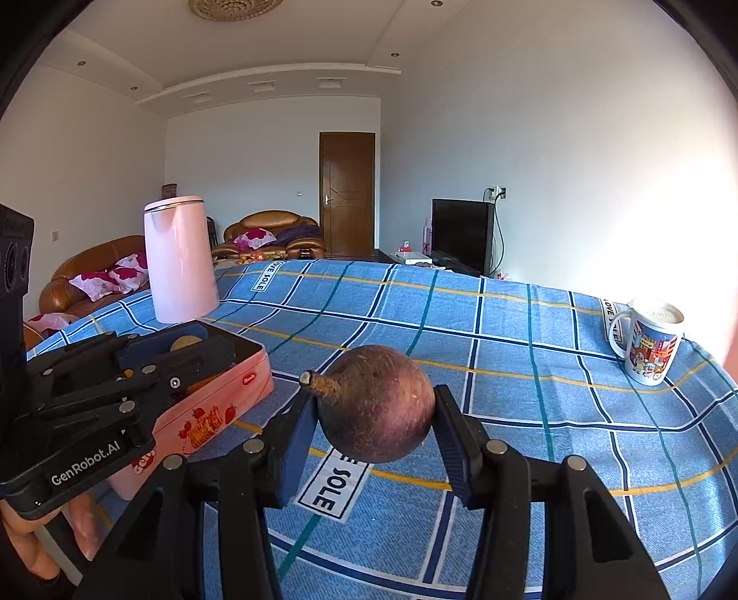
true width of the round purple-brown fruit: 4 cm
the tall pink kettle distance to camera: 37 cm
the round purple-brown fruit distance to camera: 9 cm
